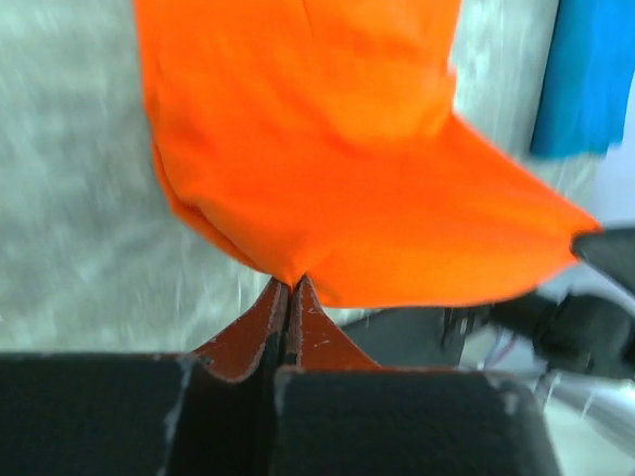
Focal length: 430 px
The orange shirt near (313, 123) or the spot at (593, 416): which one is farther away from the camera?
spot at (593, 416)
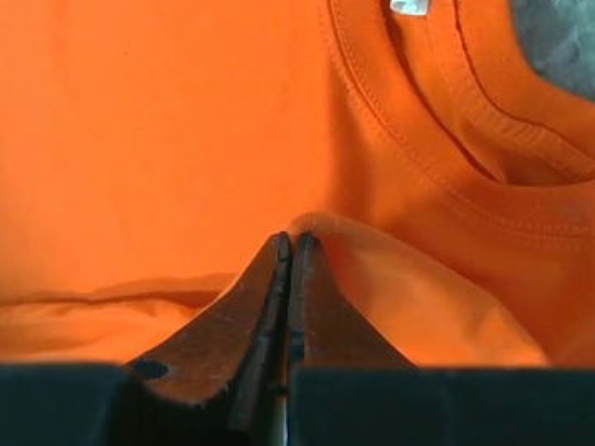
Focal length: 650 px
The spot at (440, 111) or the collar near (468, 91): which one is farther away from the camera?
spot at (440, 111)
